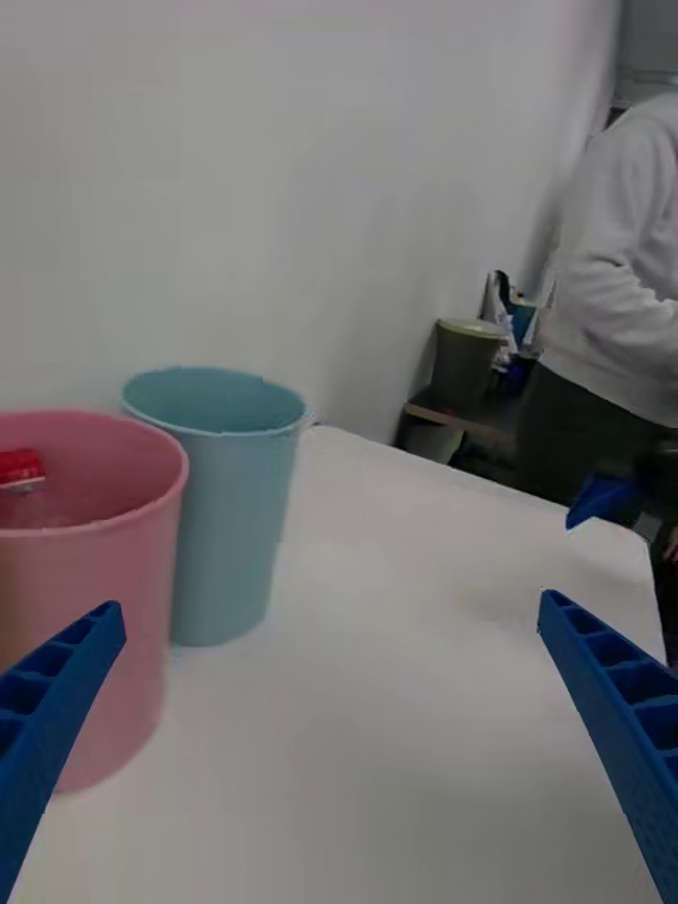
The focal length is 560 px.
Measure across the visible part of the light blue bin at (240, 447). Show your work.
True span ≈ 26.0 cm
Edges: (205, 368), (259, 621)
Span in pixels = sqrt((259 - 205)^2 + (621 - 368)^2) = 259 px
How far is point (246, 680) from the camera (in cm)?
49.9
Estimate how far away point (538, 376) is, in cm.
114.9
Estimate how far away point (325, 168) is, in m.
0.779
